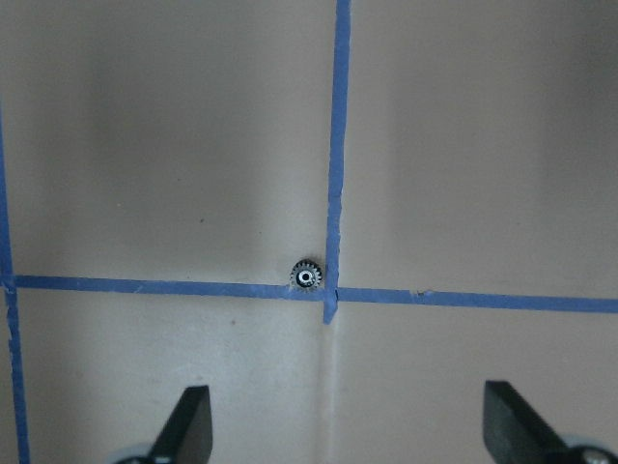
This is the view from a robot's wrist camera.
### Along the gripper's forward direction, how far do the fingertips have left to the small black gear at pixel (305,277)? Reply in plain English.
The axial distance from the jaws to the small black gear at pixel (305,277) is 0.158 m.

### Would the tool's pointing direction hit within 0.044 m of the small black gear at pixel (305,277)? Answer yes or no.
yes

